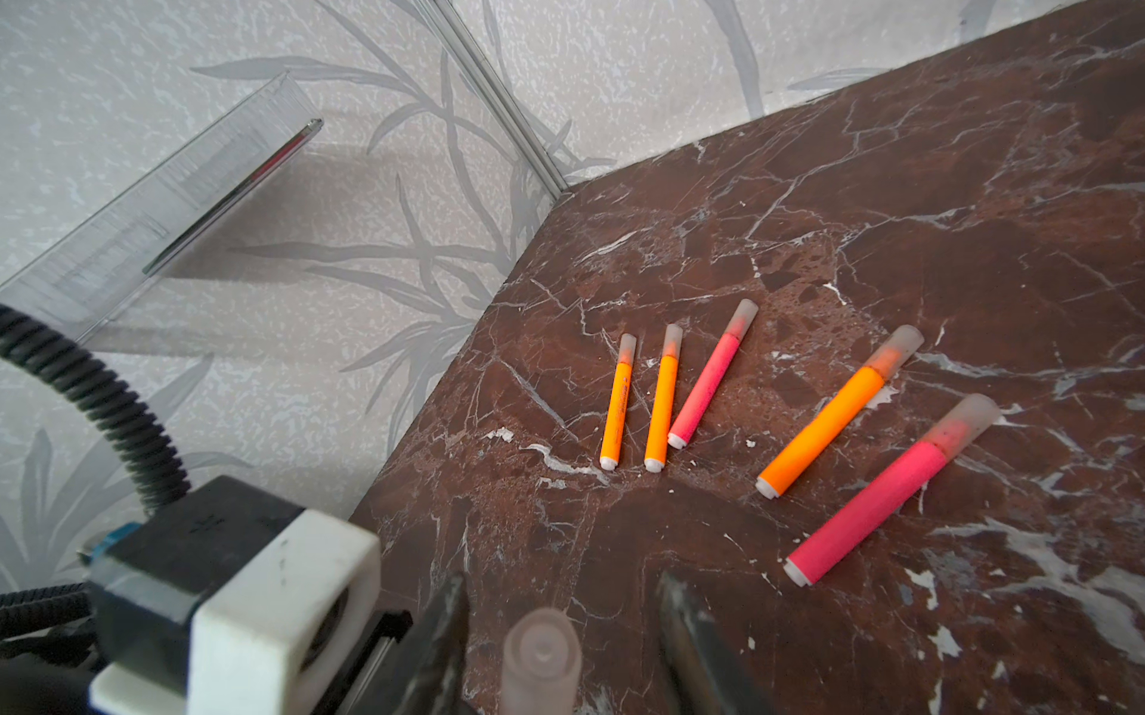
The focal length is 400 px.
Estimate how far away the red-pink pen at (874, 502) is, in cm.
20.1
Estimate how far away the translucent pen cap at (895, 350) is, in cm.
24.1
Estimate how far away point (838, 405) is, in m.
0.250
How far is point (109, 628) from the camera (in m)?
0.082
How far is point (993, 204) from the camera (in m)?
0.276
